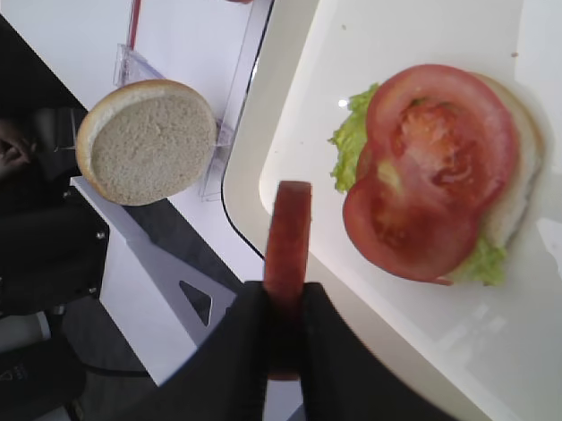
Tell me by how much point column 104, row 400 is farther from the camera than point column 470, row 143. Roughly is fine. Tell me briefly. It's 103 inches farther away.
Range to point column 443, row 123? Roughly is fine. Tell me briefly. Point column 443, row 123 sits about 7 inches away.
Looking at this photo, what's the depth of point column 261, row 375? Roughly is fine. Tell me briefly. Approximately 4 inches.
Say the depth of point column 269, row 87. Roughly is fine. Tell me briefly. 10 inches from the camera.
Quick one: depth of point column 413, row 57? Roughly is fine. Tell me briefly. Depth: 8 inches.
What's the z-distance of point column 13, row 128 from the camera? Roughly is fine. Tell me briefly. Its depth is about 51 inches.
